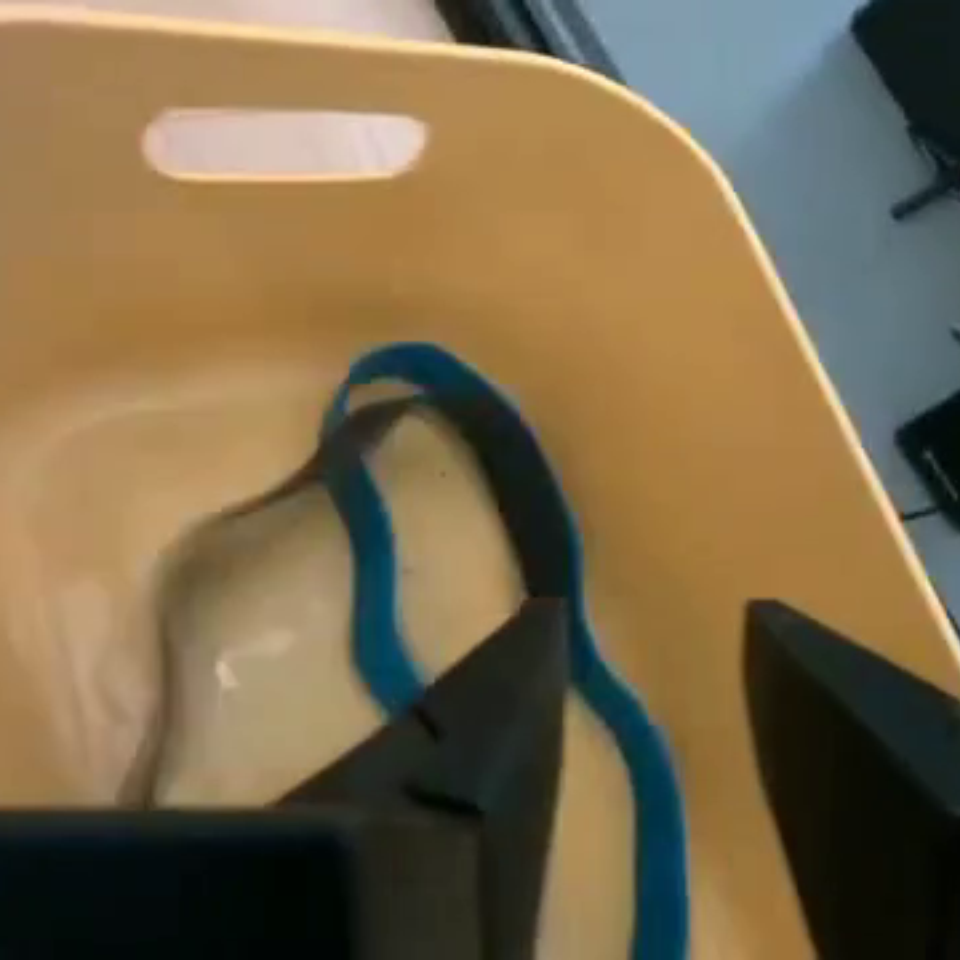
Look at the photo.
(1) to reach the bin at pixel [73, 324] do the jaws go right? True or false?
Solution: false
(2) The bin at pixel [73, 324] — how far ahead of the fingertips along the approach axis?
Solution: About 5.1 cm, forward only.
